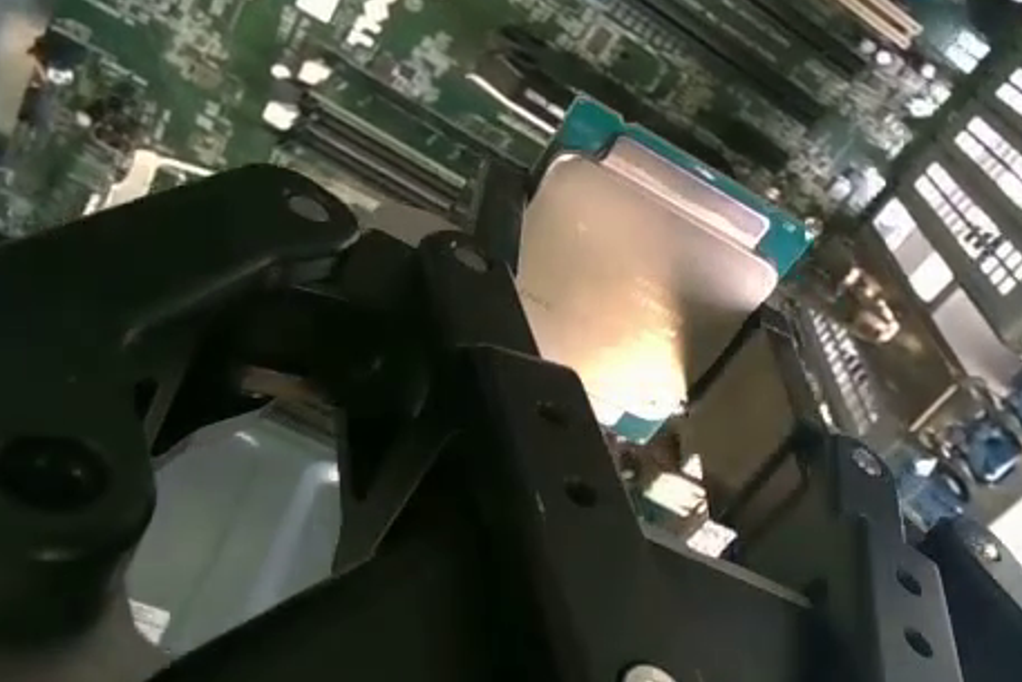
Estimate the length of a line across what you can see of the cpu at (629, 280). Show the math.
Physical size: about 4.0 cm
Opposite edges: (522, 215), (727, 339)
Apparent size = sqrt((727 - 522)^2 + (339 - 215)^2) = 240 px
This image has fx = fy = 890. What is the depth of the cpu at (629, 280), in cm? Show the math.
Depth = focal length * physical size / apparent size = 890 * 4.0 / 240 = 14.8 cm
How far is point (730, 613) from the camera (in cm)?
8.3
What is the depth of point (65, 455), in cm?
6.4
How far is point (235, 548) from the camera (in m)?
0.34
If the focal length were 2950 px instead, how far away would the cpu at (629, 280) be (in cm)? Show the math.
Depth = focal length * physical size / apparent size = 2950 * 4.0 / 240 = 49.2 cm
